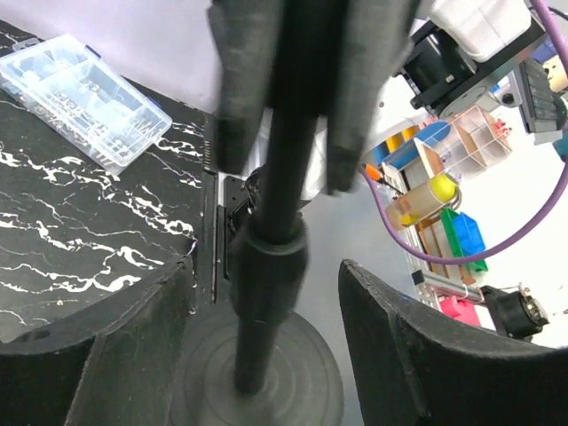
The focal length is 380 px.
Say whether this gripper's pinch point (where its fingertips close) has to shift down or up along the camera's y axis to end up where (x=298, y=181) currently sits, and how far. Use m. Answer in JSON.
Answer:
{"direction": "up", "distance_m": 0.027}

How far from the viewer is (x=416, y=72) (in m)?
0.445

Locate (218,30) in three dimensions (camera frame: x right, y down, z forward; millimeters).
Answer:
(-10, -29, 60)

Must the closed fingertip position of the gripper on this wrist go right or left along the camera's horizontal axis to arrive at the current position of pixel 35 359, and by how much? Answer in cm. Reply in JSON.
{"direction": "left", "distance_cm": 2.4}

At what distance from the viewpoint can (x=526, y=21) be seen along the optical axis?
0.373 m

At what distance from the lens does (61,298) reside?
1.354 ft

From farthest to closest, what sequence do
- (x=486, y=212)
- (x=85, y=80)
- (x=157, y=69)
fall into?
(x=486, y=212), (x=157, y=69), (x=85, y=80)

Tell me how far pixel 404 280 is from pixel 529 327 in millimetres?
363

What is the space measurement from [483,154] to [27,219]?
2618mm

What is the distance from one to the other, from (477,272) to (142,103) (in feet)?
7.245

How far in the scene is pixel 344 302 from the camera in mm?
133

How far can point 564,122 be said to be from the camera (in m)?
0.916

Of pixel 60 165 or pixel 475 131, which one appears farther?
pixel 475 131

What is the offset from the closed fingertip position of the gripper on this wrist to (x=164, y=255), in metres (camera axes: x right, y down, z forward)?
(-0.157, 0.039, 0.374)

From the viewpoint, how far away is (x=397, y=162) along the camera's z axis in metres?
2.925

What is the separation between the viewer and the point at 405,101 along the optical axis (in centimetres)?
46.1

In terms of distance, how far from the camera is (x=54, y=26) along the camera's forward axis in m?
0.605

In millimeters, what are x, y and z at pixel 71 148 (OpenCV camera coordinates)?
(-294, -89, 517)

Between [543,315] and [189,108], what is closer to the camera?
[189,108]

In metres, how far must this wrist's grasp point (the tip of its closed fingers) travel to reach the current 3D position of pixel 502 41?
0.374

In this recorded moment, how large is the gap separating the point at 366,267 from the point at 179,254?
421 millimetres

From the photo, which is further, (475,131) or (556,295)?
(475,131)

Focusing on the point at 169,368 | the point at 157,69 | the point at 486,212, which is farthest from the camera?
the point at 486,212

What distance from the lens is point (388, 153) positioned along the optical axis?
2.959m

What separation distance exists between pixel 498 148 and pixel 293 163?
2735 millimetres

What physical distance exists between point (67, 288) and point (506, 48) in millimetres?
534

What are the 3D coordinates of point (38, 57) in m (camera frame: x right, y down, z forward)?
(-0.337, -0.214, 0.511)
